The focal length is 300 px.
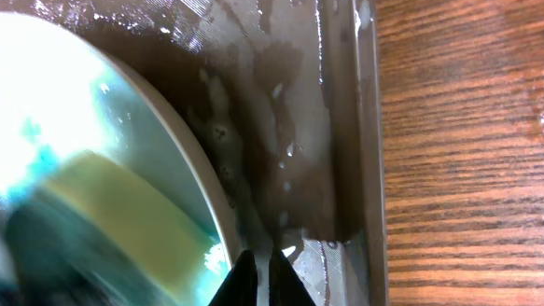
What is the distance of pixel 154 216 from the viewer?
0.125m

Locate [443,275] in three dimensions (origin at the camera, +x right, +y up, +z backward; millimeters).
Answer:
(53, -38, -94)

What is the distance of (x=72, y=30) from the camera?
12.1cm

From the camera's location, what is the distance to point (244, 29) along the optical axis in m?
0.098

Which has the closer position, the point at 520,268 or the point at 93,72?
the point at 520,268

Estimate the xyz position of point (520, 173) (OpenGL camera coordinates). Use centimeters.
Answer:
(6.4, -0.5, -8.0)

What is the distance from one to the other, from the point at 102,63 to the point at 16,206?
9.8 cm

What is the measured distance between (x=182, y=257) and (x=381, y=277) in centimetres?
7.6

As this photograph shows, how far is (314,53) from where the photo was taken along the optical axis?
0.092 meters

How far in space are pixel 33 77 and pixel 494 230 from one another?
0.585 ft

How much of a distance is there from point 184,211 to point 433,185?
0.292 feet

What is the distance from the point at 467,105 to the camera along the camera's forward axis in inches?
3.18

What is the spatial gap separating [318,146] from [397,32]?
3.9cm

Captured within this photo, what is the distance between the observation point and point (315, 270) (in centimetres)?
10.8

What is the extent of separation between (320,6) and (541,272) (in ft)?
0.312

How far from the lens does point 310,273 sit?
10.9 centimetres

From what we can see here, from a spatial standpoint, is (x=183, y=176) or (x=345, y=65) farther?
(x=183, y=176)

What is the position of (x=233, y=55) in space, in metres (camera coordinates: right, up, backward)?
(-0.013, 0.033, -0.102)

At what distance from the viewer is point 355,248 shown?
0.336 ft

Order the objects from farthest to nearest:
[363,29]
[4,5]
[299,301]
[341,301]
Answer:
[4,5] > [341,301] > [363,29] > [299,301]

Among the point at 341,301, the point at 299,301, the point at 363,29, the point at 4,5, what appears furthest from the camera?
the point at 4,5

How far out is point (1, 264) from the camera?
15.4 centimetres

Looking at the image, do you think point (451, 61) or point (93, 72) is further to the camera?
point (93, 72)
